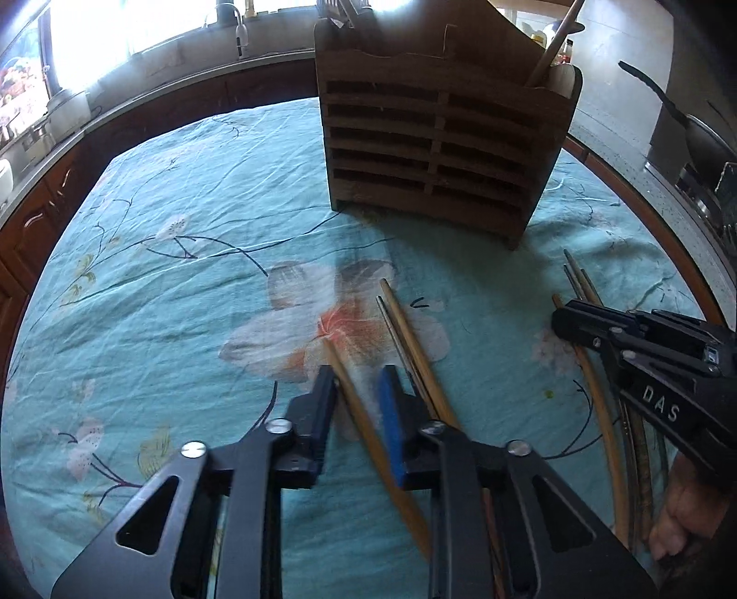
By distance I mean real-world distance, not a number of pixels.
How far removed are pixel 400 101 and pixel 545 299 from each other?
0.490 feet

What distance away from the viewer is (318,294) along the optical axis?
0.512ft

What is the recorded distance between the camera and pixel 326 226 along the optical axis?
190 mm

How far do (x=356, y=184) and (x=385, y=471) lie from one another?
17.0cm

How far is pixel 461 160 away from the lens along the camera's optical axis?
0.145 m

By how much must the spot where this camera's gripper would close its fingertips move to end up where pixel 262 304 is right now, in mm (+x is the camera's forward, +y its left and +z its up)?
(22, 51, 33)

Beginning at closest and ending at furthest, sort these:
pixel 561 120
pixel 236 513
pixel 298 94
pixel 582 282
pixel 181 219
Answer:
pixel 236 513, pixel 561 120, pixel 582 282, pixel 181 219, pixel 298 94

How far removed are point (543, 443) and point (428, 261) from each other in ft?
0.410

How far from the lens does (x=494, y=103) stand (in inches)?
4.32

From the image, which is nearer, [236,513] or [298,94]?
[236,513]

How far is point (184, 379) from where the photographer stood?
124 millimetres

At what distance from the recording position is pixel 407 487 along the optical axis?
68mm

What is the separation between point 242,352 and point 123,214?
23.7cm

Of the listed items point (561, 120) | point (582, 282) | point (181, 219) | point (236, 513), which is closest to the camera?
point (236, 513)

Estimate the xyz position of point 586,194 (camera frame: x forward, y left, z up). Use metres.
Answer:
(0.245, -0.286, 0.134)

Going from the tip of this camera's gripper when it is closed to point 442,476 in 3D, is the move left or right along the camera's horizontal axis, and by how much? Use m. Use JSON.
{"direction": "right", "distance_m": 0.022}

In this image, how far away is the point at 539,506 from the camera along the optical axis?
44 millimetres

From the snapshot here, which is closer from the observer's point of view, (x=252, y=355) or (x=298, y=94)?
(x=252, y=355)

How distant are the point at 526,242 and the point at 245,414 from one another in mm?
216

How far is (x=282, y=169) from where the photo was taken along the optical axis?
0.240 m

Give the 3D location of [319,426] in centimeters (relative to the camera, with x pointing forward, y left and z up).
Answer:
(8.2, 1.1, -3.8)

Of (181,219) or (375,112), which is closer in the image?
(375,112)

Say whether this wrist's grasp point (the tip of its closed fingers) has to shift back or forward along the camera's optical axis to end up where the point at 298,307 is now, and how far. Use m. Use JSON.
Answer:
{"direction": "forward", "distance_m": 0.021}

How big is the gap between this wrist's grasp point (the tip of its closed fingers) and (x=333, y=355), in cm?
1.4

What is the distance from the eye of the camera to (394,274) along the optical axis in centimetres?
16.5

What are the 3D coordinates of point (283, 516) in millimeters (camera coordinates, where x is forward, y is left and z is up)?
(90, 29, -88)

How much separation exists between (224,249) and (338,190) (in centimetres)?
8.9
